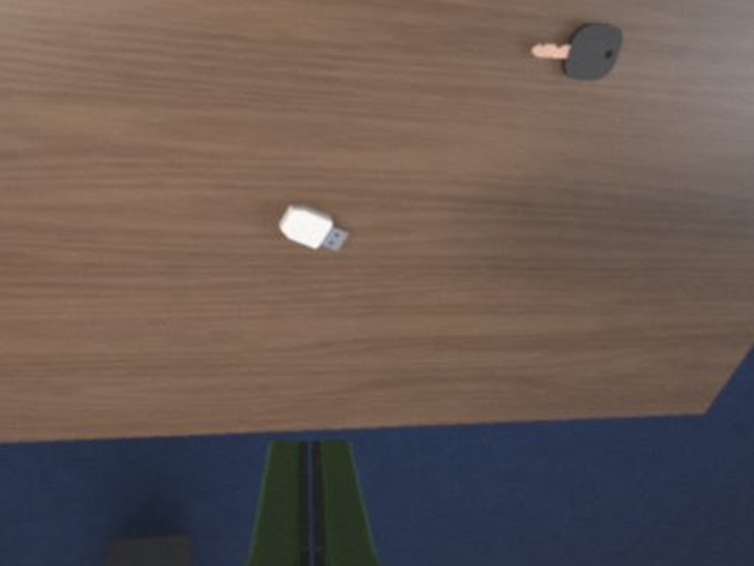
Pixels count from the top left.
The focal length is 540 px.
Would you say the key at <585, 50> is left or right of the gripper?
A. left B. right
B. right
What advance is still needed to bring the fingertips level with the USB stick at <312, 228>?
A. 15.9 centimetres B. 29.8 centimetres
A. 15.9 centimetres
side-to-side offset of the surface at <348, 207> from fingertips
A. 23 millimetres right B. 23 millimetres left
A. 23 millimetres right
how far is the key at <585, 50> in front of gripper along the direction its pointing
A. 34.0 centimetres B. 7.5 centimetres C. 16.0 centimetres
C. 16.0 centimetres
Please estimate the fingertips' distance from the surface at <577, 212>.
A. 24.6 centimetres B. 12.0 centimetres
A. 24.6 centimetres
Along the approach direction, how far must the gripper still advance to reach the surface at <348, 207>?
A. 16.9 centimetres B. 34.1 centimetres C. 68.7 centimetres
A. 16.9 centimetres
